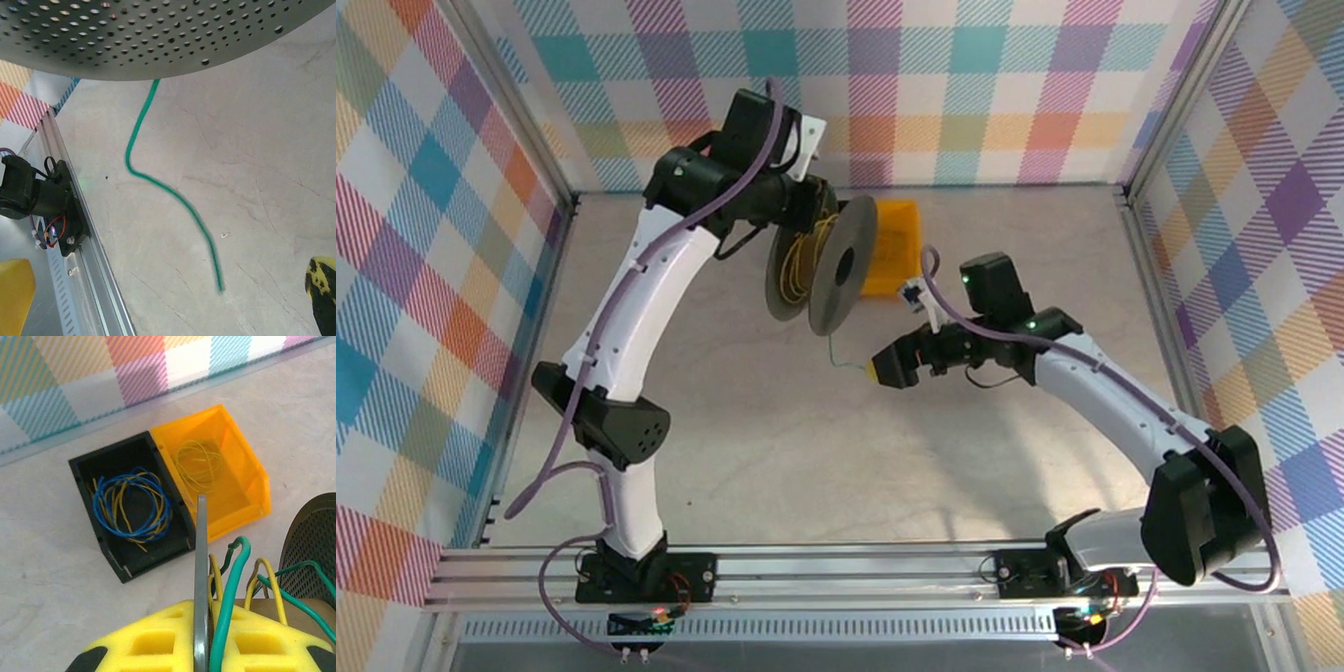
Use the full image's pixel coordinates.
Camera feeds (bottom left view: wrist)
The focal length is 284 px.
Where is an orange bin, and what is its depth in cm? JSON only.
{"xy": [247, 491], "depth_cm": 46.2}
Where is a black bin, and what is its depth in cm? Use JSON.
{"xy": [85, 473], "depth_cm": 40.1}
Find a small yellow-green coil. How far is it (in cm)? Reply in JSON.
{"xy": [197, 466], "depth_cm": 47.3}
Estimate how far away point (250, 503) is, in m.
0.464
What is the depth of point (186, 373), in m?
0.529
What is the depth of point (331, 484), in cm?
49.0
